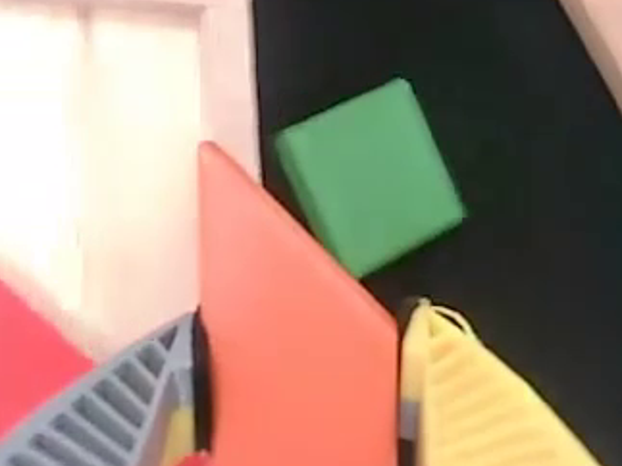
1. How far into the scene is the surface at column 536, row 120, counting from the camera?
24.1 cm
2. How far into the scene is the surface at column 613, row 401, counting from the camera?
24.5 cm
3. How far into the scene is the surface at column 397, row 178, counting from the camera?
20.7 cm
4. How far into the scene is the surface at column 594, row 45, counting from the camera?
25.1 cm
